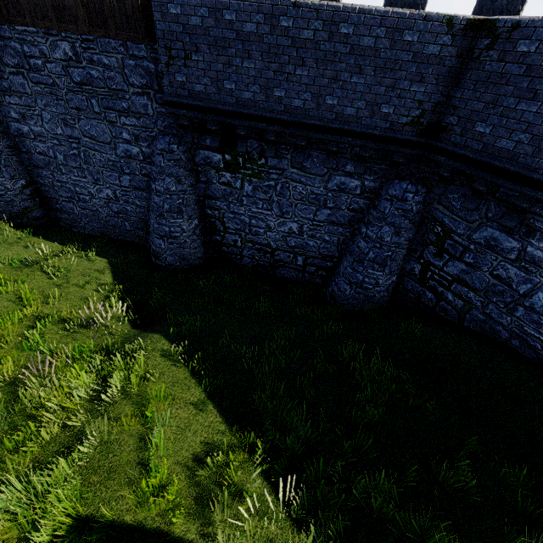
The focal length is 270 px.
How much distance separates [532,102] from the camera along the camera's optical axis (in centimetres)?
565

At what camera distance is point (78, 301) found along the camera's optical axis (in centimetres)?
948

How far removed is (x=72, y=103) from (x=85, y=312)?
25.3 feet

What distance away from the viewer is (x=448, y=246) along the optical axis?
27.3 ft

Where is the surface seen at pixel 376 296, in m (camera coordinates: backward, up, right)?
(-9.69, -0.89, 3.74)

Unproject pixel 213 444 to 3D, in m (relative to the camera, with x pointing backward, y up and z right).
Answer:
(-5.34, -3.40, -1.14)

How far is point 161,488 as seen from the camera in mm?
4535

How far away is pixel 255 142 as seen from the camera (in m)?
9.26

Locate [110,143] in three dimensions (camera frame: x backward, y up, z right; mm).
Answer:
(-10641, 5004, -6301)

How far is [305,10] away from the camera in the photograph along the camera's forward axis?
21.7ft

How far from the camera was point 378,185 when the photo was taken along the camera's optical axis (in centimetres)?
906

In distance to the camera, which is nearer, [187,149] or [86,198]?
[187,149]

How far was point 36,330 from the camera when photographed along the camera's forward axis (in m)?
7.89

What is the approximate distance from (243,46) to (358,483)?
1056 centimetres

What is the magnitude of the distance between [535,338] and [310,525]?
7181 millimetres

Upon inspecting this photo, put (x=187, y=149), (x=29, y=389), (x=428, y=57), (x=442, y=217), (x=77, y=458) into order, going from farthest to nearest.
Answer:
(x=187, y=149) > (x=442, y=217) > (x=428, y=57) > (x=29, y=389) > (x=77, y=458)

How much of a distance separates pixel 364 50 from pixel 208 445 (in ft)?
31.8

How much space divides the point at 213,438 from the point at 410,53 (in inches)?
387

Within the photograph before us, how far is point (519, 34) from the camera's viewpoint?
18.2ft

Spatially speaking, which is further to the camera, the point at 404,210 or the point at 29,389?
the point at 404,210

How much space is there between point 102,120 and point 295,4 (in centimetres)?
783

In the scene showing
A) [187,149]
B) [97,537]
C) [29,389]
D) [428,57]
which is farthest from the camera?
[187,149]

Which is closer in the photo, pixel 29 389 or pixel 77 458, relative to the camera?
pixel 77 458
